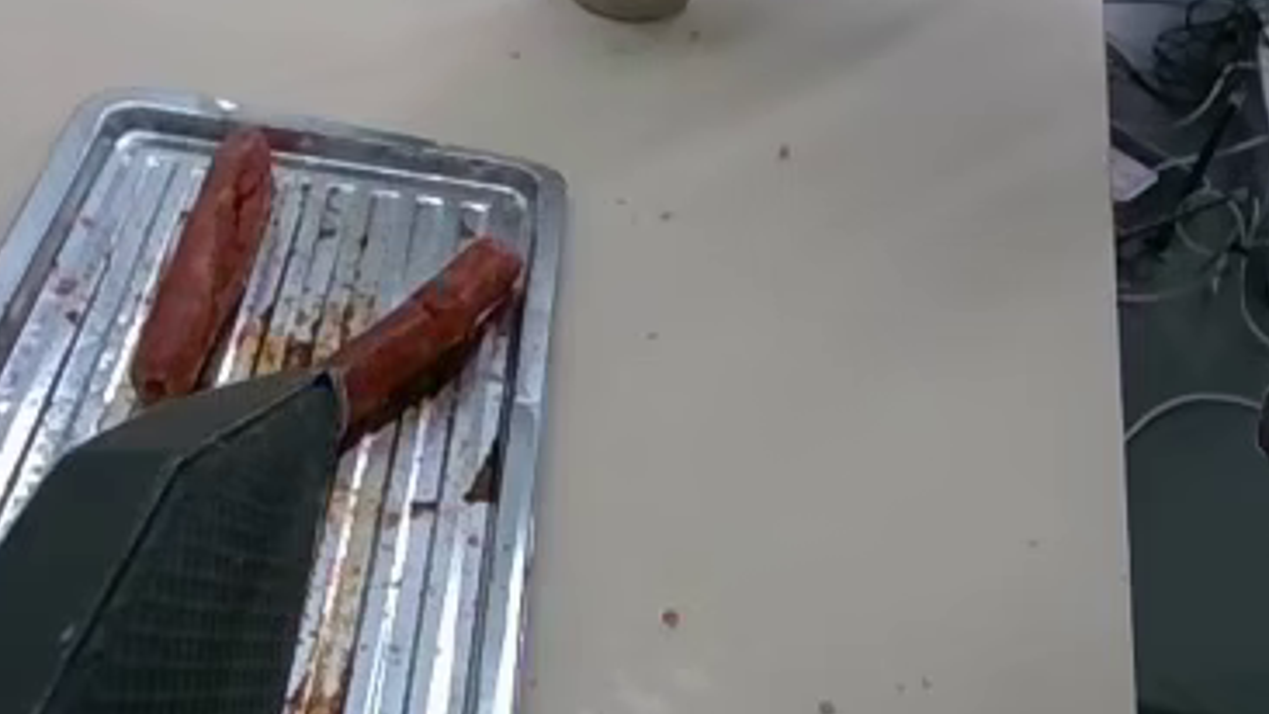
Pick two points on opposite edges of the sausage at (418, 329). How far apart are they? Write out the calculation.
Actual size ≈ 2.2 cm
Edge pixels: (399, 305), (453, 372)
Size in the image = √((453 - 399)² + (372 - 305)²) = 86 px
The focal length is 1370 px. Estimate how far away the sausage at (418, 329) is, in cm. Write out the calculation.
Distance from the camera = focal length × actual size / size in the image = 1370 × 2.2 / 86 = 35.0 cm
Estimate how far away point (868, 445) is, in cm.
35.9
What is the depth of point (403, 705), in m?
0.280
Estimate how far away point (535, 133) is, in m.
0.429
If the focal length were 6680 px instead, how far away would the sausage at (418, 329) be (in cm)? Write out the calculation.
Distance from the camera = focal length × actual size / size in the image = 6680 × 2.2 / 86 = 170.9 cm
